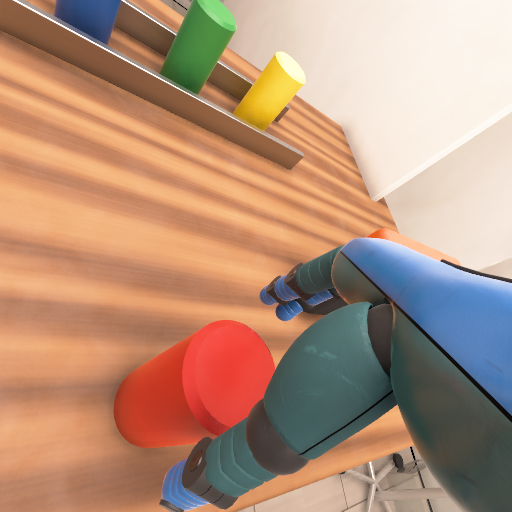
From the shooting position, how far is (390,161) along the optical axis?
660mm

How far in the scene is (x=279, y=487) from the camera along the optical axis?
0.250 m

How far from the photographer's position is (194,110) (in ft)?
1.280

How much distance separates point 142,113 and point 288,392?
368 mm

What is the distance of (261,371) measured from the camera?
0.157m

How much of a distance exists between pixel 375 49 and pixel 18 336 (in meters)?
0.908

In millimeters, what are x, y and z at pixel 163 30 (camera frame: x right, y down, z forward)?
(-125, -305, 412)

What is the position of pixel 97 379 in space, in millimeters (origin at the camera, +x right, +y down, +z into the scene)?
(-108, 84, 207)

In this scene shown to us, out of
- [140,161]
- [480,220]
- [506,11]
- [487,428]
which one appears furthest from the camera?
[480,220]

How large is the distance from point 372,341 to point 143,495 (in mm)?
201

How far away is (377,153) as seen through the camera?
2.266ft

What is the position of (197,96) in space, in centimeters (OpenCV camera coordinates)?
(-7.3, -19.9, 37.9)

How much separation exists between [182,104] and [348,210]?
0.350m

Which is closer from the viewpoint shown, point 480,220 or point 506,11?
point 506,11

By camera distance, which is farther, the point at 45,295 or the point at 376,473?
the point at 376,473

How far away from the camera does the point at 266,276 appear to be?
0.356 m

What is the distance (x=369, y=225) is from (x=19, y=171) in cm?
55.3

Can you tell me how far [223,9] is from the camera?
36.1cm

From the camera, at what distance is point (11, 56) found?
283mm

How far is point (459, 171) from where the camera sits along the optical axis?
133.4 cm

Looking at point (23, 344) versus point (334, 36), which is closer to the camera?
point (23, 344)

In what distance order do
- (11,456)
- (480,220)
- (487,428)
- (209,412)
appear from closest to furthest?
(487,428) < (209,412) < (11,456) < (480,220)

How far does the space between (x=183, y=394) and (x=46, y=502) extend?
0.116 metres
